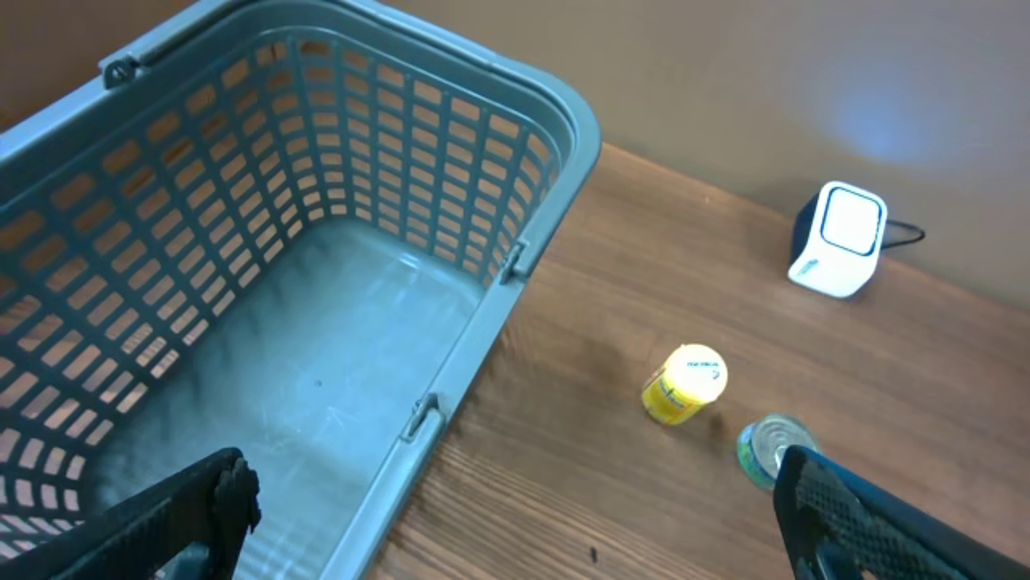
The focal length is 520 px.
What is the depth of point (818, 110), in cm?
64.9
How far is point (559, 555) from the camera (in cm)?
47.4
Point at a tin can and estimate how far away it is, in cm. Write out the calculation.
Location: (684, 385)
Edge pixels: (664, 365), (704, 405)
Size in pixels = √((704 − 664)² + (405 − 365)²) = 57 px
Physical size ≈ 5.1 cm
Depth = focal length × physical size ÷ size in pixels = 520 × 5.1 ÷ 57 = 46.5 cm
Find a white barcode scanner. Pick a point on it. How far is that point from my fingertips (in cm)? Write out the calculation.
Where the fingertips would meet: at (510, 475), depth ≈ 9.5 cm
White barcode scanner: at (842, 219), depth ≈ 66.0 cm
Ahead = object depth − fingertip depth = 66.0 − 9.5 = 56.5 cm
Right of the fingertips ≈ 41.7 cm
Down from the fingertips ≈ -12.4 cm
Distance = √(ahead² + right² + down²) = √(56.5² + 41.7² + (-12.4)²) = 71.3 cm
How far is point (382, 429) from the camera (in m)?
0.48
